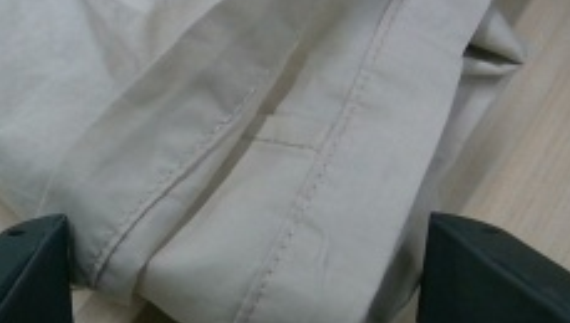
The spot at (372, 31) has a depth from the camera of 10.3 cm.
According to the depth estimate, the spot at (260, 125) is 9.7 cm from the camera.
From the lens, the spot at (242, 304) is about 8.2 cm away.
